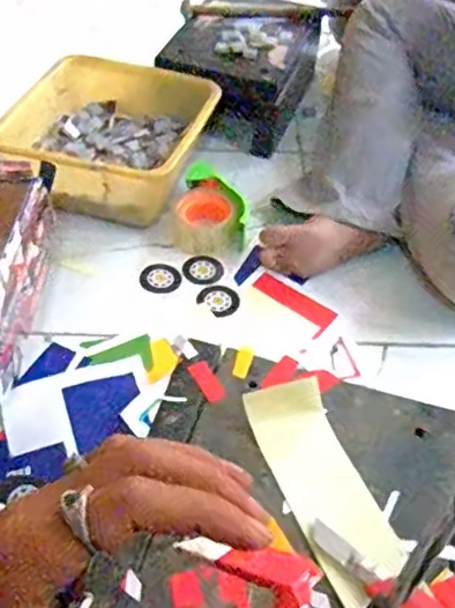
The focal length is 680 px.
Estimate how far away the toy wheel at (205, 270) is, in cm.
95.0
